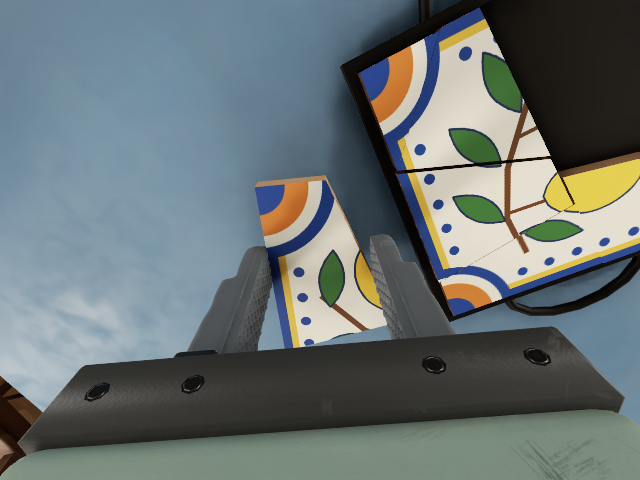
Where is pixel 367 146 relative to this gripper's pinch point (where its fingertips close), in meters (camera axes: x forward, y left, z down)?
(0.018, -0.026, -0.061)

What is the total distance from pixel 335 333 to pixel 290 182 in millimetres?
86

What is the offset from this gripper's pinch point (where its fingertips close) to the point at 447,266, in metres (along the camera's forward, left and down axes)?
(0.024, -0.073, 0.006)

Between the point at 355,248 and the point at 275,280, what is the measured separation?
1.69 inches

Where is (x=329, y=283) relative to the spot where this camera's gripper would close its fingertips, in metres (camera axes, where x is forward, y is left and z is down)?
(0.001, -0.005, 0.013)

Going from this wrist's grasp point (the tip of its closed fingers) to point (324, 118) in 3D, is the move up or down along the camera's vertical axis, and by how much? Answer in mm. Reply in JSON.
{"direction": "up", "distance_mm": 74}

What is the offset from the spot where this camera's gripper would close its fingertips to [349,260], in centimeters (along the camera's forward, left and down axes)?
(-0.4, -1.4, 0.1)

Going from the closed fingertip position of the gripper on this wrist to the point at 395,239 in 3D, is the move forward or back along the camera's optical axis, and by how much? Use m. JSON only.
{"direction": "forward", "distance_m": 0.042}

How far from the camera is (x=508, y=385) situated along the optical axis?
61 millimetres

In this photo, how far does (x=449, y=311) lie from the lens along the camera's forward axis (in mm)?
209

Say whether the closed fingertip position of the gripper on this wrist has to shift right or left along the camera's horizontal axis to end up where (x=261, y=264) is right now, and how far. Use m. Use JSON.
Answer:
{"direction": "left", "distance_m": 0.026}

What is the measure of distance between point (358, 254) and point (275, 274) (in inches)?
1.65

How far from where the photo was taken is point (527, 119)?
0.506 ft

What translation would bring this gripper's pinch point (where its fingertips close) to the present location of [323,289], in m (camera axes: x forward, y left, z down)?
(0.002, -0.002, 0.016)

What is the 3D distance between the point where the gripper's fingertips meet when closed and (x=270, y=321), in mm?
92

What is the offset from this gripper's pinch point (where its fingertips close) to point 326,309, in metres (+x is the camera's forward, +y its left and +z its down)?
(0.007, -0.003, 0.027)

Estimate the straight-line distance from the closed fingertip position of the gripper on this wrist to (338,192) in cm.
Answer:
4.9

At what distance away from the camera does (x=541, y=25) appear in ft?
0.479

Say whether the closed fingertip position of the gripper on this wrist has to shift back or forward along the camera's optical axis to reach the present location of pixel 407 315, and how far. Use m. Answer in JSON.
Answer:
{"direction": "back", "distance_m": 0.061}

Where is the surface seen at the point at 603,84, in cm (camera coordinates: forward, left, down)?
(15.6, -13.5, -7.4)
